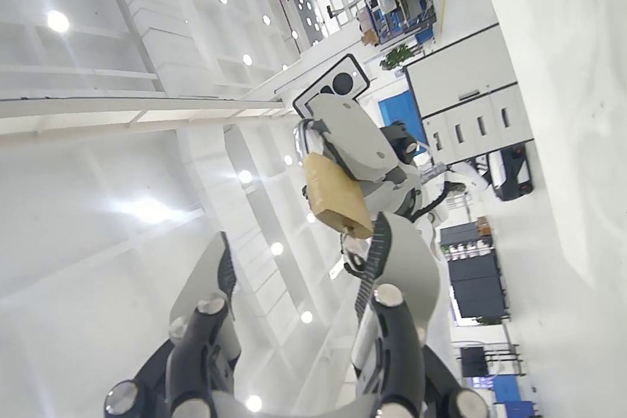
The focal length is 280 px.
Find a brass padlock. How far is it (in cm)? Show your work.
Location: (335, 196)
Endpoints: (322, 155), (347, 233)
Size in the image = √((347 - 322)² + (233 - 155)²) = 82 px
True size ≈ 4.3 cm
Distance from the camera = focal length · true size / size in the image = 280 · 4.3 / 82 = 14.7 cm
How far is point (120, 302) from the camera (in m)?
2.777
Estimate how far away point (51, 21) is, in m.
2.673
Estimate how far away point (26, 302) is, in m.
2.177
